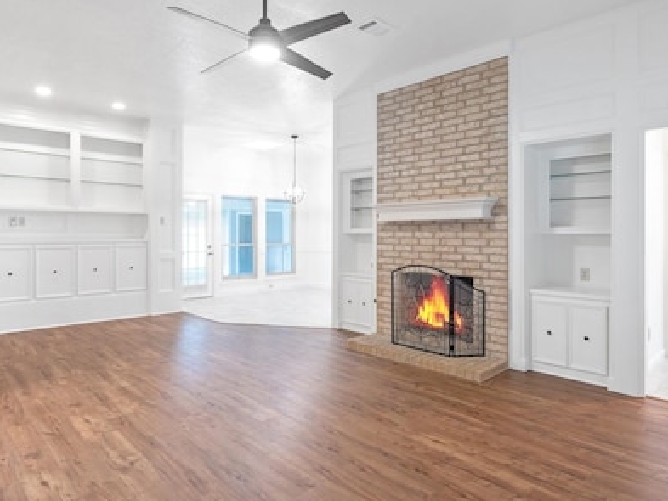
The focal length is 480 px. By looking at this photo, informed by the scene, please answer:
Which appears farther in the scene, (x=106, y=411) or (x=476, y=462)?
(x=106, y=411)

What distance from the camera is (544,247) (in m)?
4.91

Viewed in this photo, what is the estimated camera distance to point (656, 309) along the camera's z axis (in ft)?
16.0

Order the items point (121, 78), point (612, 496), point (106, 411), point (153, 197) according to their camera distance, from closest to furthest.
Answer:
point (612, 496) → point (106, 411) → point (121, 78) → point (153, 197)

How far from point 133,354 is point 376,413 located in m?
3.07

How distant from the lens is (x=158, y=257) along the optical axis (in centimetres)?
784

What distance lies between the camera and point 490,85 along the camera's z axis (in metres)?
4.78

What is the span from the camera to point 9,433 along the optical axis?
323cm

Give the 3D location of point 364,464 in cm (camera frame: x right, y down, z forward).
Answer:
(18, 122, 278)

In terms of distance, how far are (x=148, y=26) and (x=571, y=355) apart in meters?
4.85

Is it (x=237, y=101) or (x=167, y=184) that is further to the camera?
(x=167, y=184)

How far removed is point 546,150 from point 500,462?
3.16m

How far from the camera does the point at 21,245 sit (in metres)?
6.54

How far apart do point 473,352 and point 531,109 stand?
244 cm

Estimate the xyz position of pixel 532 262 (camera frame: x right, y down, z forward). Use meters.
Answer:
(1.97, 0.11, 4.74)

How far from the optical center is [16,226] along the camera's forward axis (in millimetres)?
6740

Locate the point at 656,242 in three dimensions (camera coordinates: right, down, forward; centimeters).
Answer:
(324, -9, 479)

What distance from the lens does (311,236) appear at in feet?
37.6

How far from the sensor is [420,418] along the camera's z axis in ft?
11.4

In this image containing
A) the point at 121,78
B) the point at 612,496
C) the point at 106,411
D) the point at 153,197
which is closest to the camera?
the point at 612,496

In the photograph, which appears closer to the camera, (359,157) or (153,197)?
(359,157)

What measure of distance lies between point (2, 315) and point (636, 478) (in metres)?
7.09

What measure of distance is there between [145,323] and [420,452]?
5.29 meters
